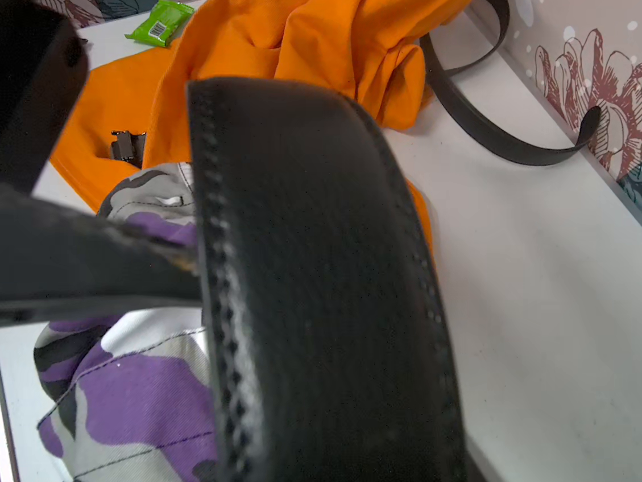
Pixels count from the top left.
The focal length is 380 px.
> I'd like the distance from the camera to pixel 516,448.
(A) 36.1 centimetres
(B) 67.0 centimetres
(A)
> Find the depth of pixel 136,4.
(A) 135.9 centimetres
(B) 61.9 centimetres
(B)
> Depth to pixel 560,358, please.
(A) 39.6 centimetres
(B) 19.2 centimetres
(A)
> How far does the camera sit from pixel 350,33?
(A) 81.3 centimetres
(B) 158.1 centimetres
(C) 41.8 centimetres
(C)
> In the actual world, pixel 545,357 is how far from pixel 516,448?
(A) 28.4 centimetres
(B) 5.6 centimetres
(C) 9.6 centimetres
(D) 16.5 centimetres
(C)
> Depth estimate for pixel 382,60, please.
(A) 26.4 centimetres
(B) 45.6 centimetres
(B)
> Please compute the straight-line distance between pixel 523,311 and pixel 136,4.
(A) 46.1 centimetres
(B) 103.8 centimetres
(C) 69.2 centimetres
(C)
